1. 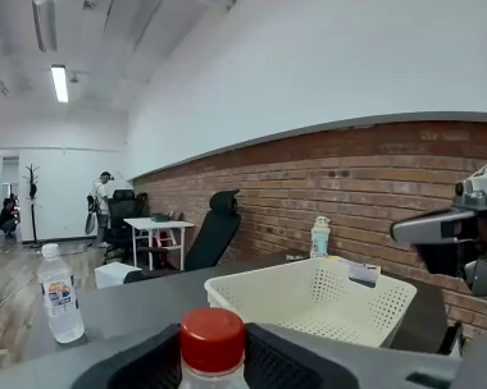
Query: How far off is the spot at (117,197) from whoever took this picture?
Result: 2.74 m
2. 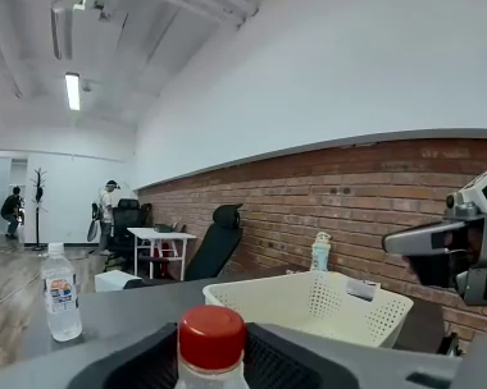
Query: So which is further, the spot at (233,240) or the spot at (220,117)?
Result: The spot at (220,117)
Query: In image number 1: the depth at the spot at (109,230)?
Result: 2.41 m
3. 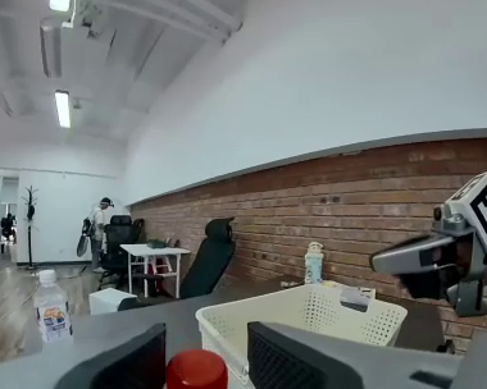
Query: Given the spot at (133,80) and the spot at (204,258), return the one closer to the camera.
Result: The spot at (204,258)
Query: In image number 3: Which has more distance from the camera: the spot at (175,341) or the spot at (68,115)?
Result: The spot at (68,115)
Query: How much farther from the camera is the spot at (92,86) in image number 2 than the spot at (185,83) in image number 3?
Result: 0.49 m
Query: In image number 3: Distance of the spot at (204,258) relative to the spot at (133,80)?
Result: 2.90 m
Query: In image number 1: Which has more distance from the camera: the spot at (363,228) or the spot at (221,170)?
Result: The spot at (221,170)
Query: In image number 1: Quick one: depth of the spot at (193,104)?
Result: 1.85 m
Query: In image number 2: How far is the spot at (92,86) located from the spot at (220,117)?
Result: 2.95 m
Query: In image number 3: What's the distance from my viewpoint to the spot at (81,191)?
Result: 3.52 m
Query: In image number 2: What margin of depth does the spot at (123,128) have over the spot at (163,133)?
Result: 1.44 m
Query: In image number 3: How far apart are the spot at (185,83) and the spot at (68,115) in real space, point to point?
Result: 2.24 m
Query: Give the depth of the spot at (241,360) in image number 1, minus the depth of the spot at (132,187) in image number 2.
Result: -4.16 m
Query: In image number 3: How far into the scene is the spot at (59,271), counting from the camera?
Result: 2.50 m
